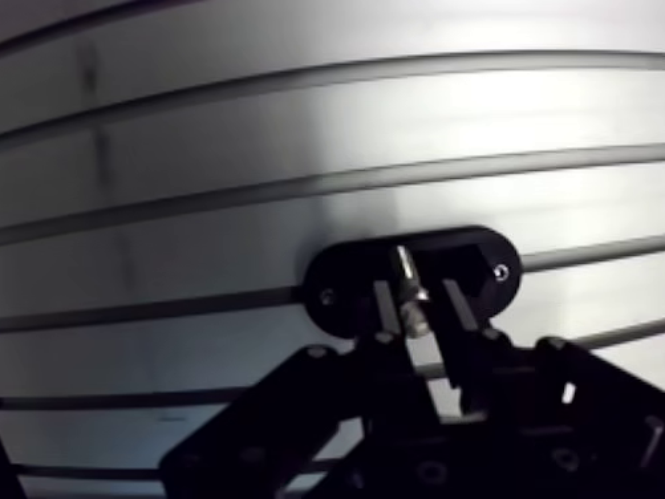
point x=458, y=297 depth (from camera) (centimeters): 16
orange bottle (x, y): not in view
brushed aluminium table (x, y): x=163, y=186
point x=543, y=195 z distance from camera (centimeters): 23
